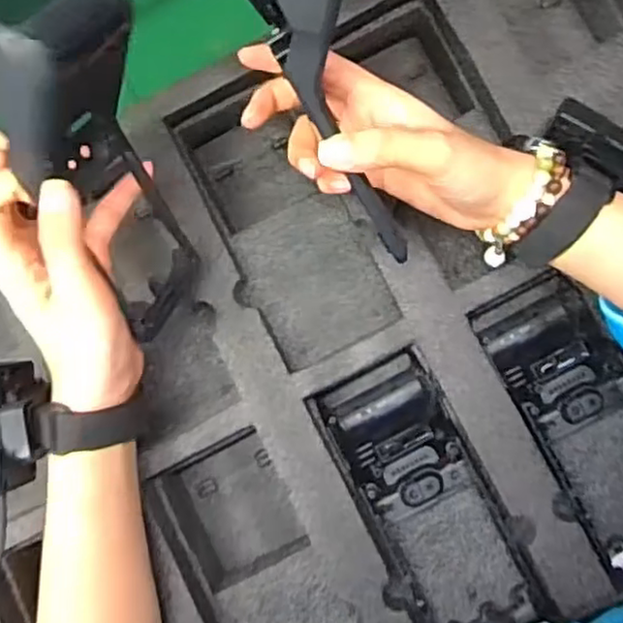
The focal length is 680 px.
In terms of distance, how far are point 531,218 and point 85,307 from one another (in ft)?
0.779

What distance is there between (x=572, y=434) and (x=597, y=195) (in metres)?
0.157

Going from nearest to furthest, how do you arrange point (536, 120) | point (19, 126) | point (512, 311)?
point (19, 126) → point (536, 120) → point (512, 311)

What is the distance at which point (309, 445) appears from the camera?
0.424 metres

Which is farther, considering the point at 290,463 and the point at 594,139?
the point at 290,463

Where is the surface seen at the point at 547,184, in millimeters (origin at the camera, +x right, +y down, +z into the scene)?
(126, -67, 355)

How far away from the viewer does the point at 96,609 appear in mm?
381

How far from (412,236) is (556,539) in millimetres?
203

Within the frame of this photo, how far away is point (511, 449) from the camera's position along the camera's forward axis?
41.2 cm

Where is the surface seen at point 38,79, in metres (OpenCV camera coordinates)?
(-0.109, -0.092, 0.270)

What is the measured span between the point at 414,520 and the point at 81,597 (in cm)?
20.1

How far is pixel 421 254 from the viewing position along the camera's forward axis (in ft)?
1.405

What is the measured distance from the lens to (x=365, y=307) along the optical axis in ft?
1.494

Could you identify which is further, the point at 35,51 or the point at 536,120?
the point at 536,120

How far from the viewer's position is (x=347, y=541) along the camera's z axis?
0.418 meters

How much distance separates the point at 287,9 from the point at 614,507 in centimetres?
35.5

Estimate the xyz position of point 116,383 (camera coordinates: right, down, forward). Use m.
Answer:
(-0.103, 0.038, 0.363)

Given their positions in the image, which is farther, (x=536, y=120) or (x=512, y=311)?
(x=512, y=311)

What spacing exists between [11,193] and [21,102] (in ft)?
0.184

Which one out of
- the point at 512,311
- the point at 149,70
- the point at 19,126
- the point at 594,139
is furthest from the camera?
the point at 149,70

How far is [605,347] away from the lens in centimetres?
43.7

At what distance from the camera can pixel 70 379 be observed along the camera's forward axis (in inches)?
14.08

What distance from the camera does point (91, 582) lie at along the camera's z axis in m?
0.380
